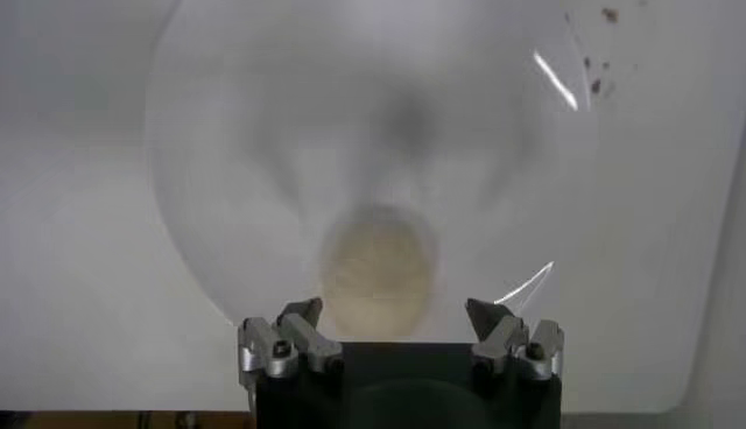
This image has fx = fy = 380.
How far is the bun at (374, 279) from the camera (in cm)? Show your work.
Actual size ≈ 8.7 cm
Edge pixels: (322, 279), (431, 279)
Size in the image = 431 - 322 = 109 px
Distance = focal length × actual size / size in the image = 380 × 8.7 / 109 = 30.3 cm
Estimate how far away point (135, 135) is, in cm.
25.8
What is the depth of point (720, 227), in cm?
34.6
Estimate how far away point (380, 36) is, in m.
0.272
